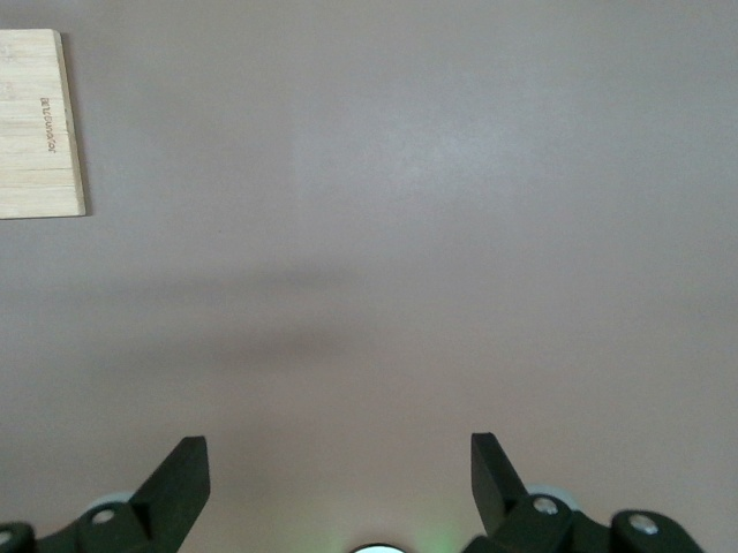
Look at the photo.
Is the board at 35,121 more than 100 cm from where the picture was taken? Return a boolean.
False
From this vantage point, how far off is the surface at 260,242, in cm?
About 63.7 cm.
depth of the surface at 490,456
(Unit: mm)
About 130 mm.
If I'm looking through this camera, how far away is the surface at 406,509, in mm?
About 710 mm.
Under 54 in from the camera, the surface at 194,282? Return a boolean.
True
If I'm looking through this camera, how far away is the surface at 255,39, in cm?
About 59.3 cm.
